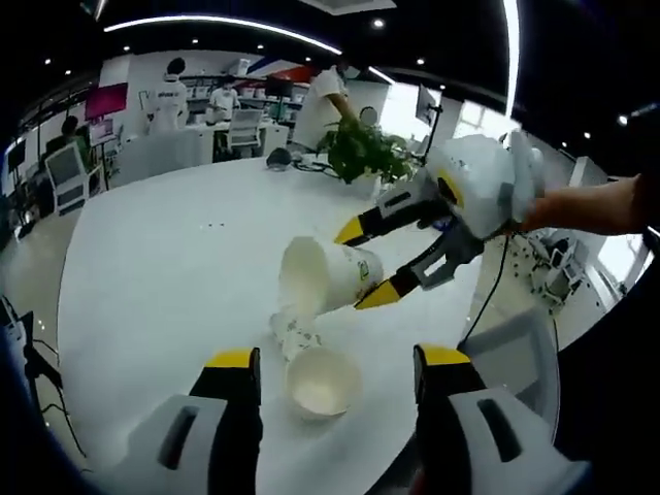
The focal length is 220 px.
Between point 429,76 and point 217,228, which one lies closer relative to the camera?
point 217,228

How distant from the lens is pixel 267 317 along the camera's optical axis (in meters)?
0.337

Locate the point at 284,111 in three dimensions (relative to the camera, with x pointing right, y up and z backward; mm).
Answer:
(-951, 2544, -3468)

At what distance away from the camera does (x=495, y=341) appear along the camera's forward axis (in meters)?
0.301

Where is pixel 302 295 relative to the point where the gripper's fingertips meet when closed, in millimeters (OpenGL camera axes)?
(-25, 9, -57)

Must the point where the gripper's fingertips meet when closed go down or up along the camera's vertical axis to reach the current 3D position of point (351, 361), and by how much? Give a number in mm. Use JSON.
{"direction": "down", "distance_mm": 65}

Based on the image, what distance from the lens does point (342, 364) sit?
7.73 inches

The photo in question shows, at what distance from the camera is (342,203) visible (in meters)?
0.778

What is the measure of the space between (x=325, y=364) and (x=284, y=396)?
107 mm

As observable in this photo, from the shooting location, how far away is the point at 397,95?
466.6 cm

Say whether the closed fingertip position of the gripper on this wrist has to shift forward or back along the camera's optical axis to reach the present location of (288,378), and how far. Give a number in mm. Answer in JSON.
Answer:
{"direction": "forward", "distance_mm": 52}

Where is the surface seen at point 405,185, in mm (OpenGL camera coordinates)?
(69, 60, -198)

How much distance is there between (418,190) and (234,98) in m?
4.216

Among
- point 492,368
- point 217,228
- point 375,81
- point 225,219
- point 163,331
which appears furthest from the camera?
point 375,81

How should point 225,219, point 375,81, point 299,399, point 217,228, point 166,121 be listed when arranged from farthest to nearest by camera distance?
point 375,81 > point 166,121 > point 225,219 > point 217,228 > point 299,399

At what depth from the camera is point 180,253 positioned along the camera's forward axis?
0.397m

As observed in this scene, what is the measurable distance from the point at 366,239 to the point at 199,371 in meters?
0.288

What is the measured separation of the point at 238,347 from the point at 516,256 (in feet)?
14.064

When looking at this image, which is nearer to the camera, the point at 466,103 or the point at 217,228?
the point at 217,228

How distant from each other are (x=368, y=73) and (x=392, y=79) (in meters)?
0.798

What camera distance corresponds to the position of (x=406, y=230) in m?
0.710

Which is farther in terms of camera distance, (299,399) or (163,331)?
(163,331)

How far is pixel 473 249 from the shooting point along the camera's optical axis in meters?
0.158

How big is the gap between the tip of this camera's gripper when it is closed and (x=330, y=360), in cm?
9.7

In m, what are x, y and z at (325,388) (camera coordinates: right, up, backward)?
(-0.009, -0.136, -0.179)

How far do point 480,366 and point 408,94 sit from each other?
243.53 inches

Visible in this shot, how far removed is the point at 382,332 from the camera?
1.175ft
